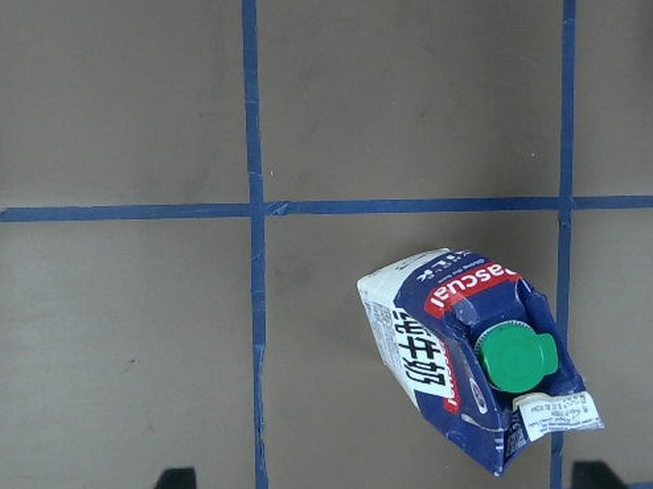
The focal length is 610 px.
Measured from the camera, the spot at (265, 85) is 0.444 m away.
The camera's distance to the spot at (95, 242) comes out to 0.443 m.
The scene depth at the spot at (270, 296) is 0.460 m.
